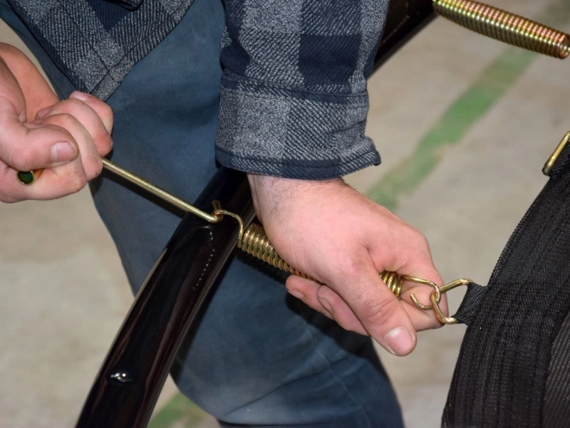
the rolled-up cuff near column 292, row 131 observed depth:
28.9 in
